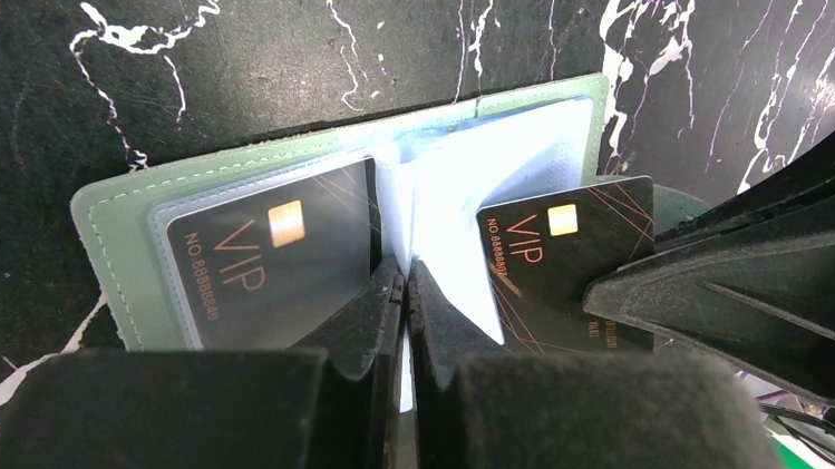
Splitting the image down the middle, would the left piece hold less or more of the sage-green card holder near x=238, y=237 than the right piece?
more

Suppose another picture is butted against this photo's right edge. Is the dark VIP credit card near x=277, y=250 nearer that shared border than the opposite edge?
no

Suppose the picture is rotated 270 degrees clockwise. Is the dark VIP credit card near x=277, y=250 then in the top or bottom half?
bottom

